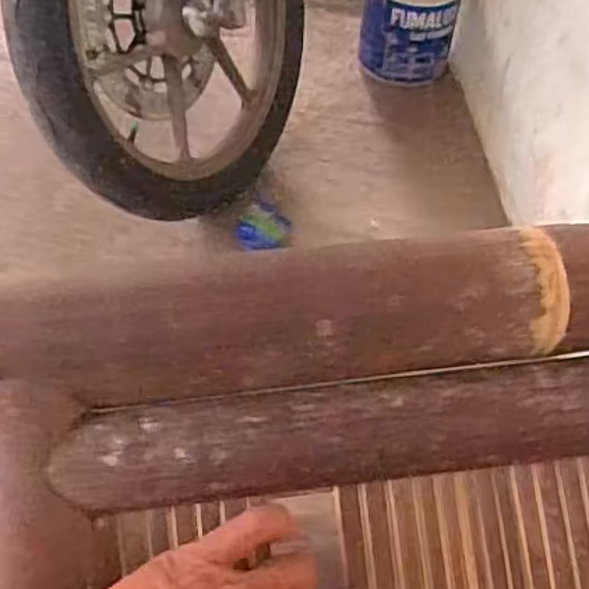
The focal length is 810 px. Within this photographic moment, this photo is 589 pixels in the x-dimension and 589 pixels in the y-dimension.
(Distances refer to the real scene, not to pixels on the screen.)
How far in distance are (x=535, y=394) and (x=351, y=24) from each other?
1260 millimetres

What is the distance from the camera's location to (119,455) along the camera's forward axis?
38.5cm

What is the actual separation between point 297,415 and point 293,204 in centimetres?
92.3

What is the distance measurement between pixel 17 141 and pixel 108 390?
41.18 inches

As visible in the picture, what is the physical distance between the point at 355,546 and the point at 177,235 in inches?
33.93

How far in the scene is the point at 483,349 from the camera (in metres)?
0.42

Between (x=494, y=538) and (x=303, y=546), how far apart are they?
3.95 inches

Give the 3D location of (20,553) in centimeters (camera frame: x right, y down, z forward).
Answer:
(-12.7, 12.0, 37.2)

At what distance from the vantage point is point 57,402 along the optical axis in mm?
382

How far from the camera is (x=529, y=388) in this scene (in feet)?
1.37

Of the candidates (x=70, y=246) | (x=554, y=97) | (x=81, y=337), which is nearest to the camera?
(x=81, y=337)

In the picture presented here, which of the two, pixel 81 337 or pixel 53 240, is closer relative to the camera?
pixel 81 337

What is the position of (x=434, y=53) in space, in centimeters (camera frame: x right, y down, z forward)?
(24.5, -42.0, 142.1)

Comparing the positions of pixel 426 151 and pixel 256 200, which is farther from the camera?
pixel 426 151

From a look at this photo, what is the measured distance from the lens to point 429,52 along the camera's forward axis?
1.42 metres

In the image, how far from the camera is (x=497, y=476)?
1.360 feet

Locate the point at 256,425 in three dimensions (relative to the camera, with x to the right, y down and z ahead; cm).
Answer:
(-1.9, 6.5, 39.7)

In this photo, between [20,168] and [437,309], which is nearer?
[437,309]

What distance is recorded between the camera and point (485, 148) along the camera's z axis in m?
1.36

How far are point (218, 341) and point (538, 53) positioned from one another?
0.90 meters

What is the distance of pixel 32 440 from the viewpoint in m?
0.38

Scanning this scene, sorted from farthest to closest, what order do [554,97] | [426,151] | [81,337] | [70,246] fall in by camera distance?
[426,151]
[70,246]
[554,97]
[81,337]

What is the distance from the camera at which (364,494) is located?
0.41m
